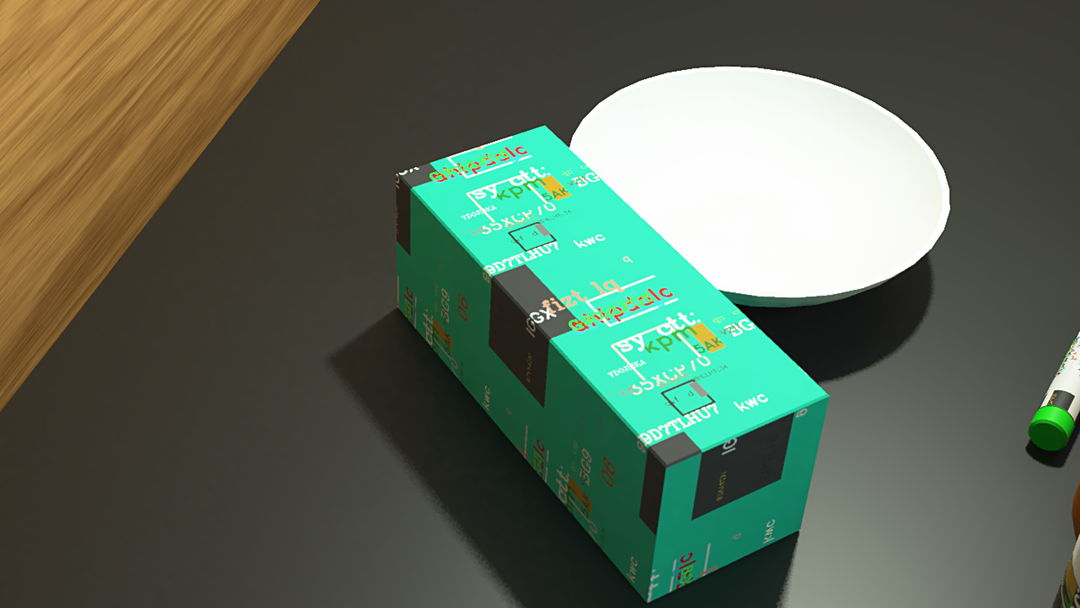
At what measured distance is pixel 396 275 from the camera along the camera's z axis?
0.767 metres

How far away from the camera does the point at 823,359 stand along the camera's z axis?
0.740 meters

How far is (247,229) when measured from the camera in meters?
0.786

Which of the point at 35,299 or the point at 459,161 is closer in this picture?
the point at 459,161

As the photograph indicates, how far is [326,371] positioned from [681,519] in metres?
0.180

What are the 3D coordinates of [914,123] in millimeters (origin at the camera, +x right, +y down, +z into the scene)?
(188, -90, 876)

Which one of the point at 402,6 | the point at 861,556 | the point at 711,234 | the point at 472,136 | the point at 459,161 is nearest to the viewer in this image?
the point at 861,556

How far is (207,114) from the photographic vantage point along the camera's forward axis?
1.196 meters

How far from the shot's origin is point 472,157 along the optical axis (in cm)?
71.4

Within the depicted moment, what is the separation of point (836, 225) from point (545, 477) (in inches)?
8.36

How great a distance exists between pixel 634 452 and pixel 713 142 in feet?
0.890

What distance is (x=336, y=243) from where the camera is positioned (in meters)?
0.781

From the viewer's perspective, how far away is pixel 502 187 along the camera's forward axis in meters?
0.700

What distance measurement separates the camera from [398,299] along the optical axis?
746mm

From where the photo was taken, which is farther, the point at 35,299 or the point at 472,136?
the point at 35,299

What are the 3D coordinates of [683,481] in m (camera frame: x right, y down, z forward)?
(0.049, 0.061, 0.599)

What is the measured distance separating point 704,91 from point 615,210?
0.168 metres
